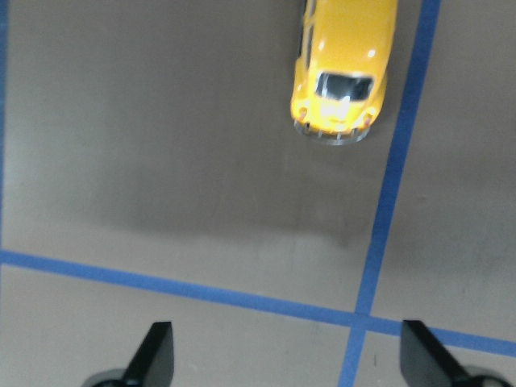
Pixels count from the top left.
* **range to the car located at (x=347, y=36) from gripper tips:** 13 cm
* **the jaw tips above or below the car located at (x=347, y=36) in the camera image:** below
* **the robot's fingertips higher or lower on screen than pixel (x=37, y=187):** lower
